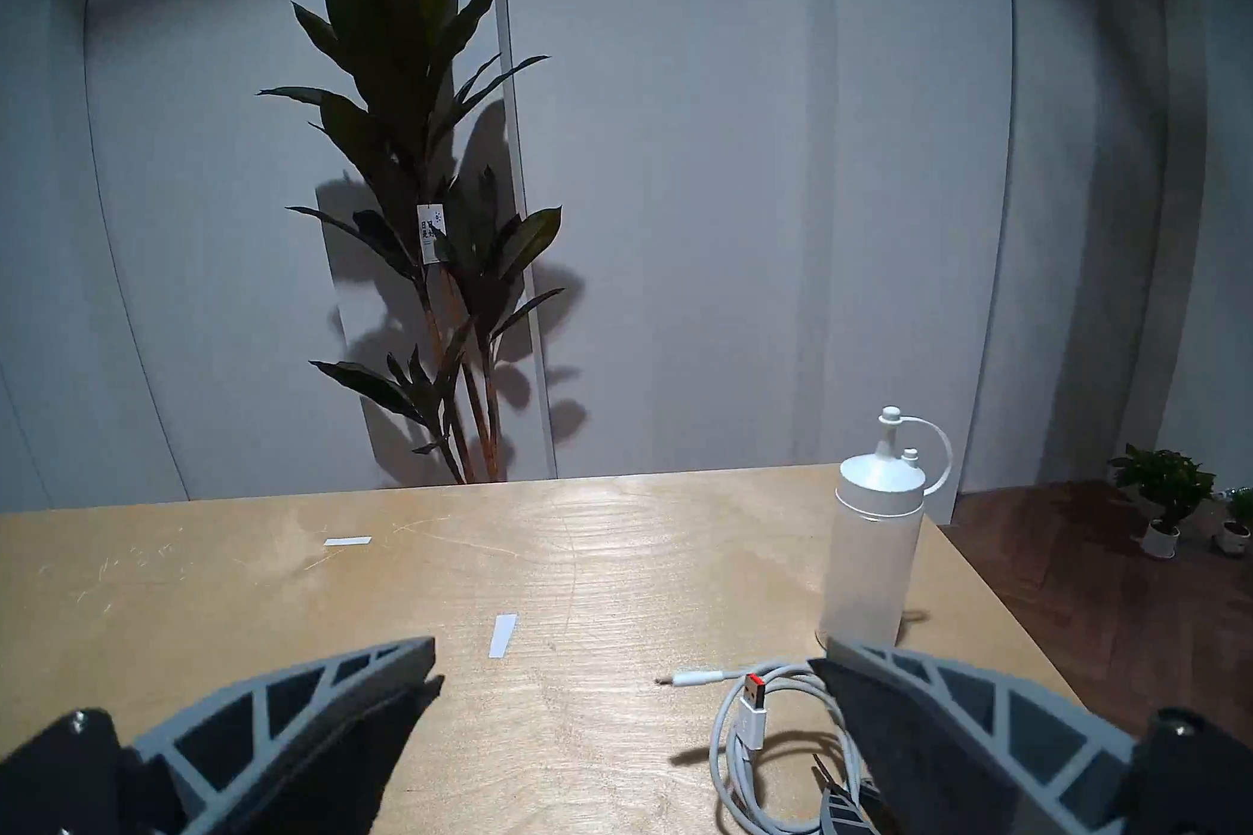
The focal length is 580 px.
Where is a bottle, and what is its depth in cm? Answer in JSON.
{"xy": [877, 516], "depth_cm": 31.4}
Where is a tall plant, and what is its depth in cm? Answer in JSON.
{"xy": [394, 35], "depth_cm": 96.2}
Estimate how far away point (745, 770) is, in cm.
28.1
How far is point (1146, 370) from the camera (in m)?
1.811
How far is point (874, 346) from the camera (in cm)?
160.0
